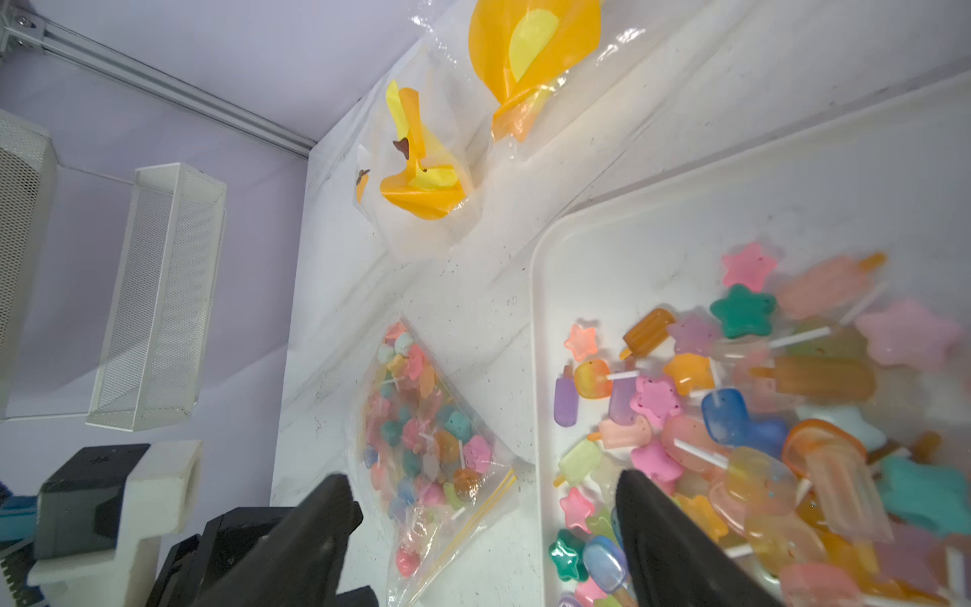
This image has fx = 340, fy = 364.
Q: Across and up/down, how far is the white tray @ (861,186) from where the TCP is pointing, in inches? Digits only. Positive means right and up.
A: (+6.1, +2.5)
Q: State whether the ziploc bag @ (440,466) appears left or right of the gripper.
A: left
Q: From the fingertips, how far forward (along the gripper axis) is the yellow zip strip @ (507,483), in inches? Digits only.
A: 4.0
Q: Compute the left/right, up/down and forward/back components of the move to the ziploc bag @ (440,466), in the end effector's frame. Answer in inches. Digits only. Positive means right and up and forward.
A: (-1.3, -6.0, +5.0)
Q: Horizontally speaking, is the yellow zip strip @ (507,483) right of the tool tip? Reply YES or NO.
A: YES
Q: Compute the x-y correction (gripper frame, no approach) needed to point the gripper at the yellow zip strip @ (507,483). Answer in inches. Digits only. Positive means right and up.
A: (+0.8, -5.3)
